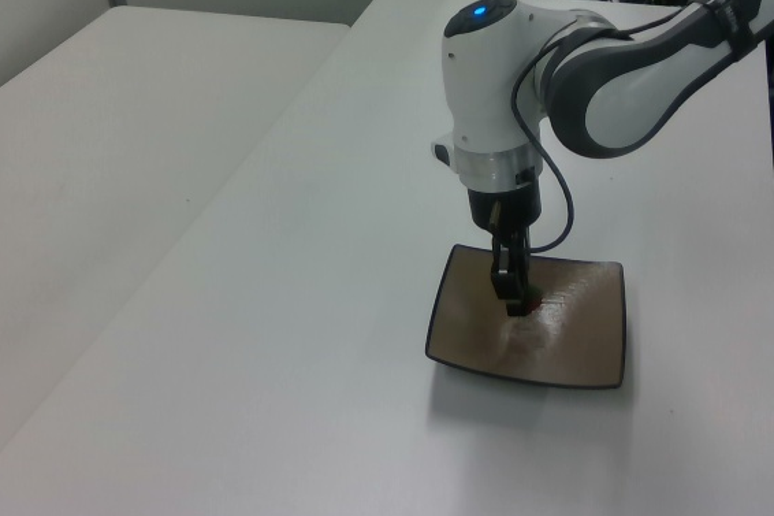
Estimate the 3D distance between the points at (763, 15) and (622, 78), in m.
0.128
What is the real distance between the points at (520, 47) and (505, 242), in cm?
21.4
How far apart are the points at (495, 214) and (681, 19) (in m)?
0.262
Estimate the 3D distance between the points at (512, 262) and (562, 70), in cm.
24.2
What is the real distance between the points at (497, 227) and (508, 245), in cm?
2.5
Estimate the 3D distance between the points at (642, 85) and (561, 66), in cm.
7.5
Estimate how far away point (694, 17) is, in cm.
69.4
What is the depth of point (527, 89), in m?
0.793
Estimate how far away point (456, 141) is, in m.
0.842
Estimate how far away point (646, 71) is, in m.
0.698
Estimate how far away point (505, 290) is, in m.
0.895
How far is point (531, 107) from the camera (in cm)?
81.5
